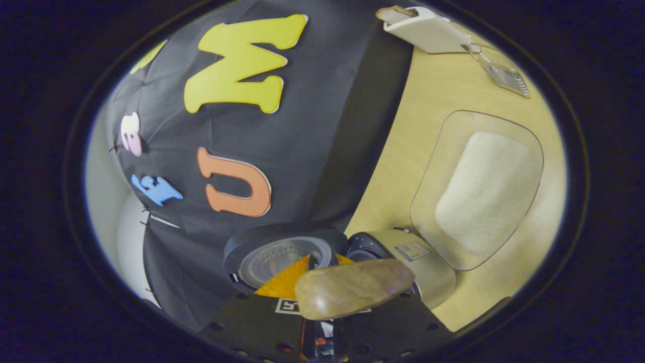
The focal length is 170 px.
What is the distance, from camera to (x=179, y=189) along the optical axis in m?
0.515

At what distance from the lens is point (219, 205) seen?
1.930ft

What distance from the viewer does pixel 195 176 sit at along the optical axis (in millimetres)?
479

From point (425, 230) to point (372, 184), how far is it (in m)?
0.288

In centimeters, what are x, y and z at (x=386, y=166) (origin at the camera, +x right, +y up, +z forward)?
(22.2, 11.2, 50.8)

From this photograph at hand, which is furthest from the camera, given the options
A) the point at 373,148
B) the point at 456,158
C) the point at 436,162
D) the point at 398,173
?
the point at 373,148

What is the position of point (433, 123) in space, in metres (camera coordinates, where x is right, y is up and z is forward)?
(0.290, 0.209, 0.309)

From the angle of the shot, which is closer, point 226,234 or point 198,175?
point 198,175

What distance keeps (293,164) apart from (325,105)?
219mm

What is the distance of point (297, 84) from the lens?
1.029 feet

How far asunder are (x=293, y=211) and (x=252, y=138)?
13.49 inches

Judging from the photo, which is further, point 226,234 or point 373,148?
point 226,234

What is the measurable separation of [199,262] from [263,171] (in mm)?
706

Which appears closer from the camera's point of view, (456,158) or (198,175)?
(456,158)

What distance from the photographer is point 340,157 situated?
0.500 meters

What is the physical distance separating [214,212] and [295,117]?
1.812 feet

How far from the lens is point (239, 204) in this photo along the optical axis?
588 mm

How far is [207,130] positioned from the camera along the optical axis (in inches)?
14.36

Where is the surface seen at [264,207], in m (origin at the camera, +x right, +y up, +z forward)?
(-0.205, -0.047, 0.607)

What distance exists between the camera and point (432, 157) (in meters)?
0.329

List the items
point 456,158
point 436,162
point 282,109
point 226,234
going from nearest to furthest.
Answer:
point 456,158 → point 436,162 → point 282,109 → point 226,234

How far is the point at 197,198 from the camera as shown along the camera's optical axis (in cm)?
55.6

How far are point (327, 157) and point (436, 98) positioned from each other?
38.3 cm
